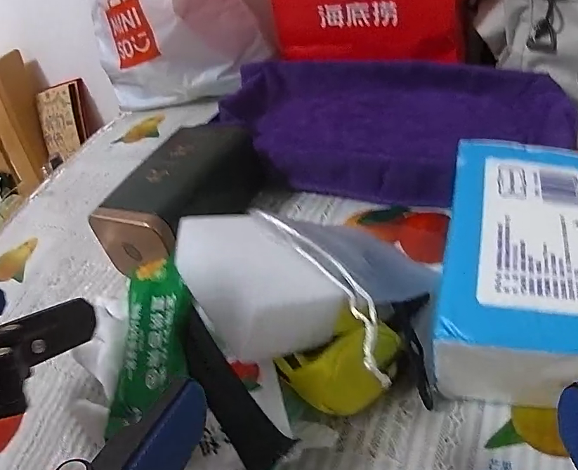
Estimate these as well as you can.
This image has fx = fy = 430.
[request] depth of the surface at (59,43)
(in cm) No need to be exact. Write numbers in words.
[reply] eighty centimetres
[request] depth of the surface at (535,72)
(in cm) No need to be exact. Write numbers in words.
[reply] thirty-eight centimetres
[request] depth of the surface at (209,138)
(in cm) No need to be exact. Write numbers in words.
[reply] thirty-three centimetres
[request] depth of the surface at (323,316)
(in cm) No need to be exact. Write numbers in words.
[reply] eighteen centimetres
